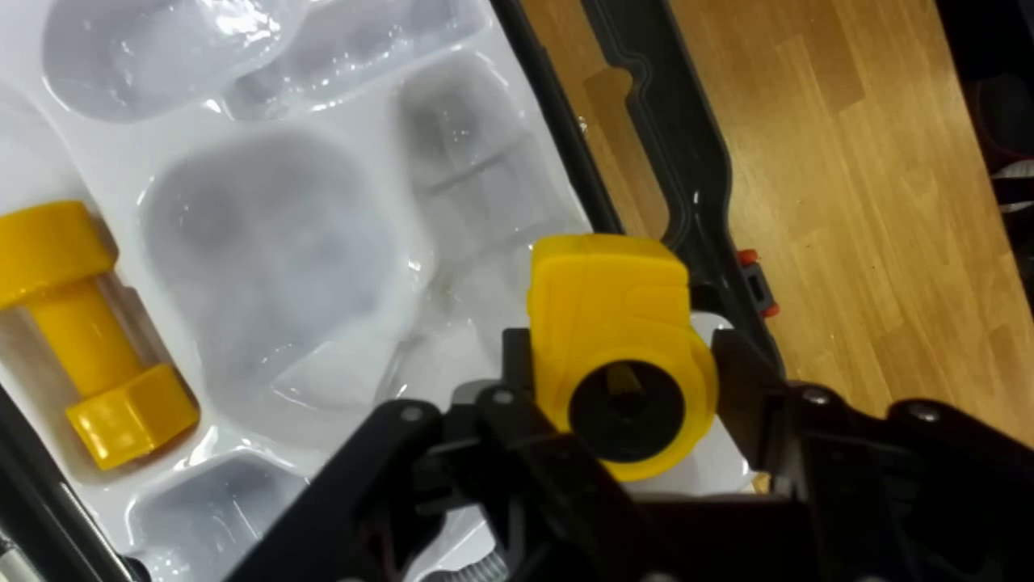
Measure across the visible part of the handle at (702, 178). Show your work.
Physical size ≈ 2.3 cm
Edge pixels: (662, 193), (731, 169)
Size in the image = √((731 - 662)² + (193 - 169)²) = 73 px
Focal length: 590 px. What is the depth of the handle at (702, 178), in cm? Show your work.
Depth = focal length · physical size / size in the image = 590 · 2.3 / 73 = 18.6 cm
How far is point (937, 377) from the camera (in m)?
0.405
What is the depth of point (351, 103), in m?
0.165
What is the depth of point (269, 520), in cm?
20.6
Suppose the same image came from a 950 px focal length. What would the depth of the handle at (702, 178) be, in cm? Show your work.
Depth = focal length · physical size / size in the image = 950 · 2.3 / 73 = 29.9 cm
